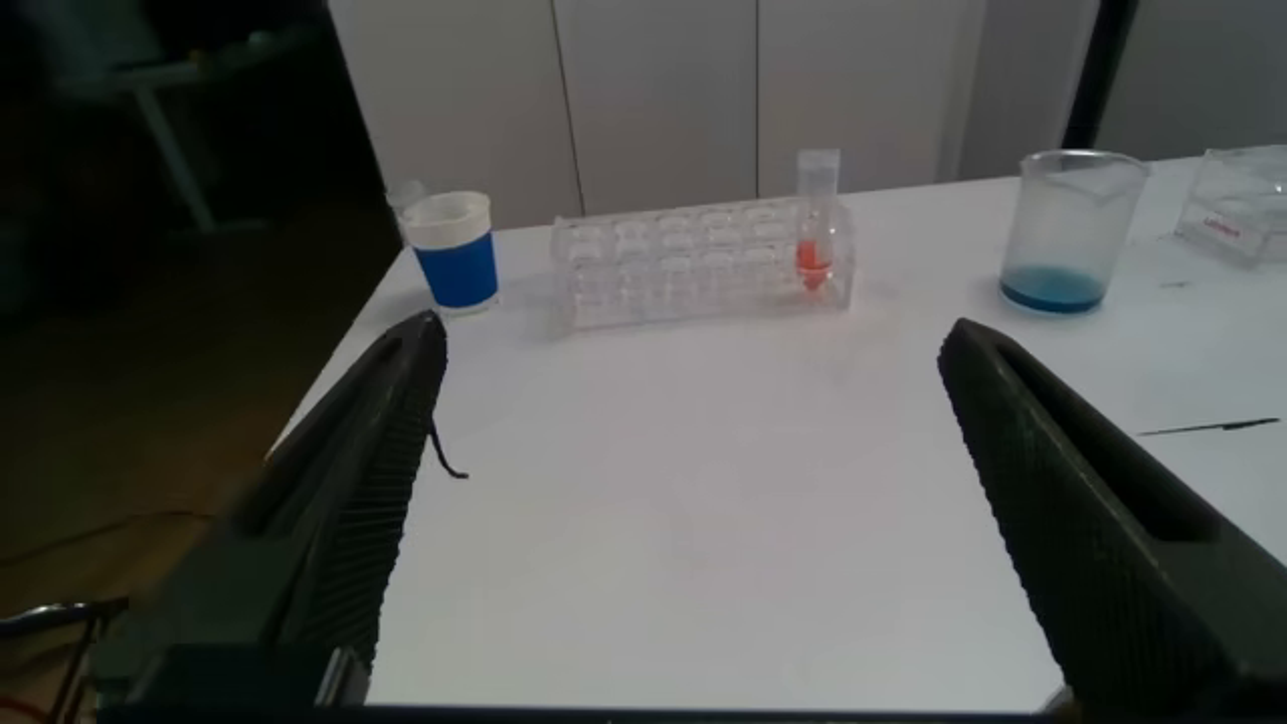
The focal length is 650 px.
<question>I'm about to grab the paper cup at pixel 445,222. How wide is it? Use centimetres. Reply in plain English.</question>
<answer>Measured across, the paper cup at pixel 445,222 comes to 6.2 centimetres.</answer>
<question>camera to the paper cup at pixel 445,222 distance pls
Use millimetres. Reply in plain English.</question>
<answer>The estimated depth of the paper cup at pixel 445,222 from the camera is 531 millimetres.</answer>
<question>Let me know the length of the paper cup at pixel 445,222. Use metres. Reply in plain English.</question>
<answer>Taking its longest dimension, the paper cup at pixel 445,222 measures about 0.107 metres.</answer>
